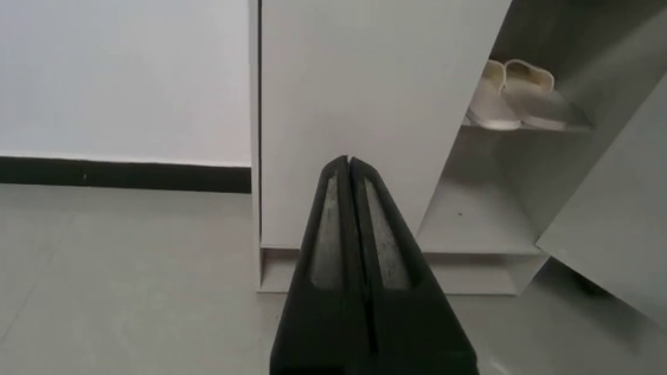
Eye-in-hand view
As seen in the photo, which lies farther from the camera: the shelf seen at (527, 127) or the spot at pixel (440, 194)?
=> The spot at pixel (440, 194)
